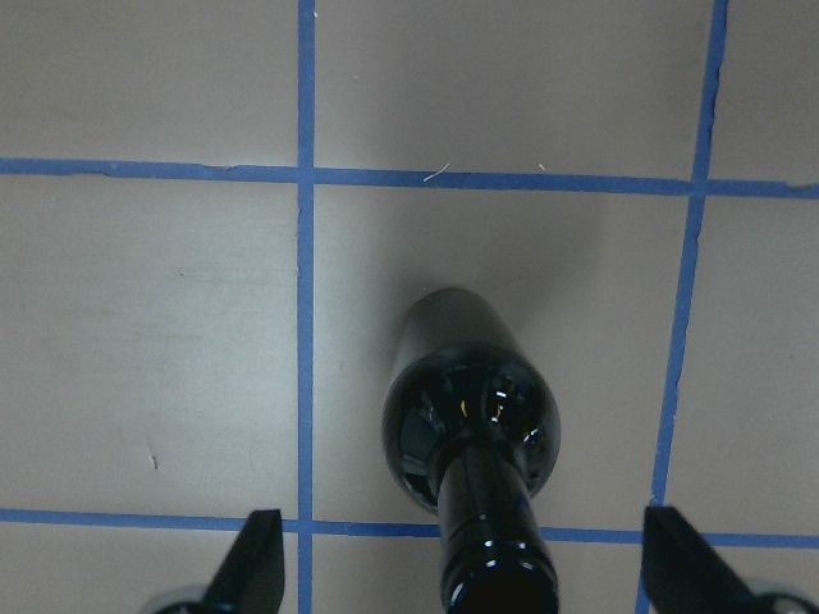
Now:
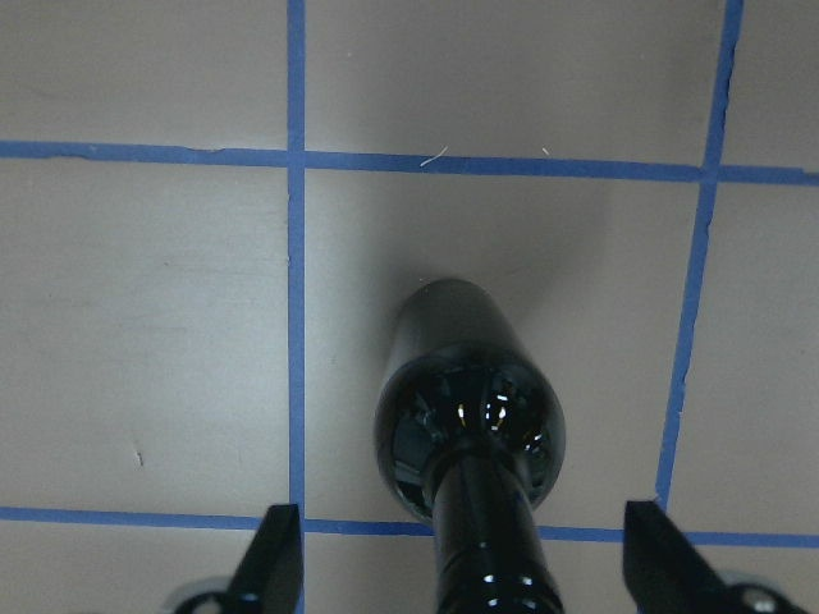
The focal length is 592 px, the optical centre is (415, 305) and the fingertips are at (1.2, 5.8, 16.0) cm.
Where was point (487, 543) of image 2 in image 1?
[486, 515]
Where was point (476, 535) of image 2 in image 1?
[477, 509]
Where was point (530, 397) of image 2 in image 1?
[527, 394]
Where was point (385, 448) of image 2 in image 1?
[393, 443]
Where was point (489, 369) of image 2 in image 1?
[489, 367]
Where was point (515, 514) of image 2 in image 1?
[512, 497]
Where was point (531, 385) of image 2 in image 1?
[529, 383]
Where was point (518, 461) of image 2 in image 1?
[516, 450]
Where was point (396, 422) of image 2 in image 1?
[402, 418]
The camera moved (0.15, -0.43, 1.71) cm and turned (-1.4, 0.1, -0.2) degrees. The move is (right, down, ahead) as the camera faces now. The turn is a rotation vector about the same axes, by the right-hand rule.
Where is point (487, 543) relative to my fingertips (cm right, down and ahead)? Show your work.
Same point in image 1: (486, 515)
Lens distortion: small
With the camera's turn undone = (486, 515) rotated by (1.4, -0.1, 0.2) degrees = (484, 499)
Disparity in y = 499 − 543 = -44 px
Pixels from centre = 499 − 305 = 194 px
Depth = (focal length × move down − pixels from centre × move ahead) ÷ disparity = (592 × (-0.43) − 194 × 1.71) ÷ (-44) = (-254.56 − 331.74) ÷ (-44) = -586.3 ÷ (-44) = 13.3 cm
Right of the camera = (x − centre x) × depth ÷ focal length = (487 − 415) × 13.3 ÷ 592 = 1.6 cm
Down from the camera = (y − centre y) × depth ÷ focal length = (543 − 305) × 13.3 ÷ 592 = 5.3 cm
Offset = (right, down, depth) − fingertips = (1.6, 5.3, 13.3) − (1.2, 5.8, 16.0) = (0.4, -0.5, -2.7) cm
Would closing now pinch that exact spot? maybe
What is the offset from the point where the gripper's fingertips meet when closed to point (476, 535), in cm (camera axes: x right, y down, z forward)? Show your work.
Same point in image 1: (477, 509)
Lens distortion: small
With the camera's turn undone = (477, 509) rotated by (1.4, -0.1, 0.2) degrees = (475, 493)
Disparity in y = 493 − 535 = -42 px
Pixels from centre = 493 − 305 = 188 px
Depth = (focal length × move down − pixels from centre × move ahead) ÷ disparity = (592 × (-0.43) − 188 × 1.71) ÷ (-42) = (-254.56 − 321.48) ÷ (-42) = -576.04 ÷ (-42) = 13.7 cm
Right of the camera = (x − centre x) × depth ÷ focal length = (476 − 415) × 13.7 ÷ 592 = 1.4 cm
Down from the camera = (y − centre y) × depth ÷ focal length = (535 − 305) × 13.7 ÷ 592 = 5.3 cm
Offset = (right, down, depth) − fingertips = (1.4, 5.3, 13.7) − (1.2, 5.8, 16.0) = (0.2, -0.5, -2.3) cm
Would closing now pinch that exact spot? yes
